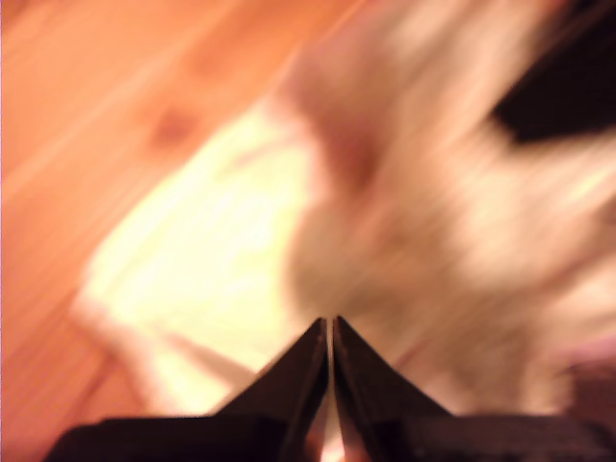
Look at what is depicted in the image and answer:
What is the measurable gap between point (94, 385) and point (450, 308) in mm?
127

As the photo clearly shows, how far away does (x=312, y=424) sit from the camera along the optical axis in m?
0.10

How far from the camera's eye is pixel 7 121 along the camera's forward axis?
16.3 centimetres

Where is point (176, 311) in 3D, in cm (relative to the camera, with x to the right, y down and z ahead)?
(-5.2, 2.6, 15.8)

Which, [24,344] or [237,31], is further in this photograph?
[237,31]

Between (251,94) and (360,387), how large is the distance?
136mm

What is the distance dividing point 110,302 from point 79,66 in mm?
95

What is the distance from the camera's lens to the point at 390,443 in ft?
0.21

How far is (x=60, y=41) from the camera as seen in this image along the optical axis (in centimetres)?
17.4

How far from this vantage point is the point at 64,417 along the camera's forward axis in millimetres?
145

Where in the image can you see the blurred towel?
[385,192]

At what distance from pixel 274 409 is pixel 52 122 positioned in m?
0.15

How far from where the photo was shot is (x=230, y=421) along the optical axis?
0.06 m

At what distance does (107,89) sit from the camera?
17.4cm

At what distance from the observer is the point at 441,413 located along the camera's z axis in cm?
8.1

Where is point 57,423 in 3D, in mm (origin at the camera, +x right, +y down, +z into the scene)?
(-86, 61, 144)
